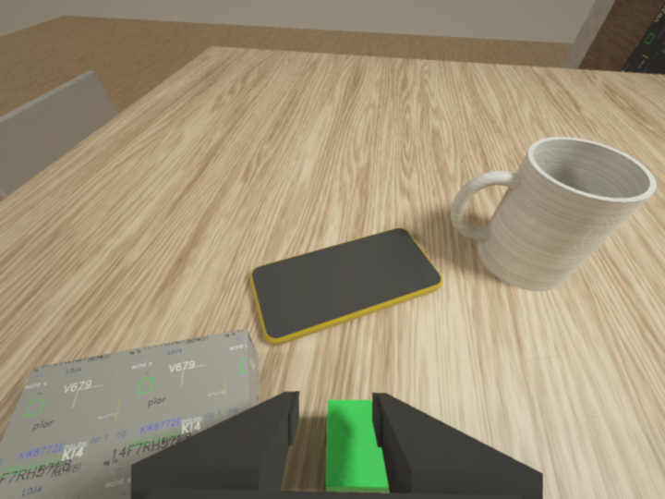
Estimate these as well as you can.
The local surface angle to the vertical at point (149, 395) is 90°.
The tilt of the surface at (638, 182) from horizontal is 90°.
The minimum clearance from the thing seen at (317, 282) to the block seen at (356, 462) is 2.1 inches.
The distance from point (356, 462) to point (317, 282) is 4.8 inches.
